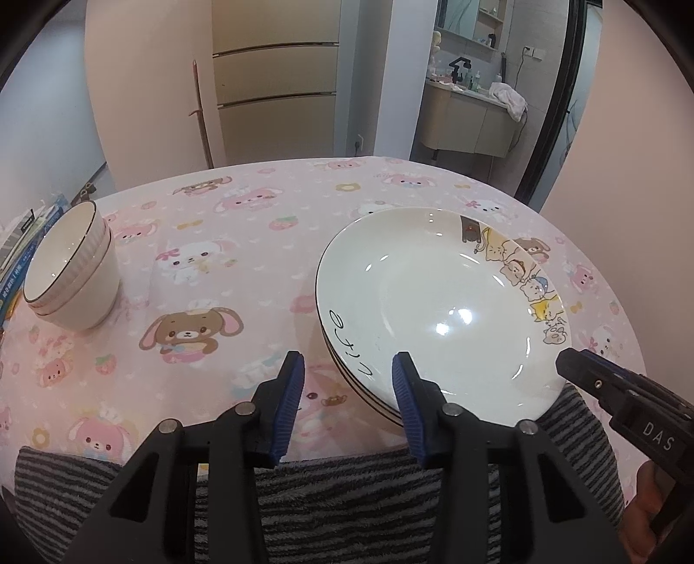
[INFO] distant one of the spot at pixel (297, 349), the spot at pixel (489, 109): spot at pixel (489, 109)
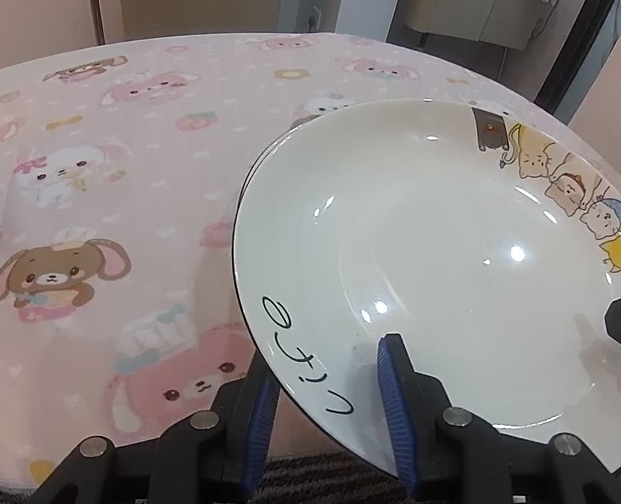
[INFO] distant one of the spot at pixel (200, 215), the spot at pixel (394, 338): spot at pixel (200, 215)
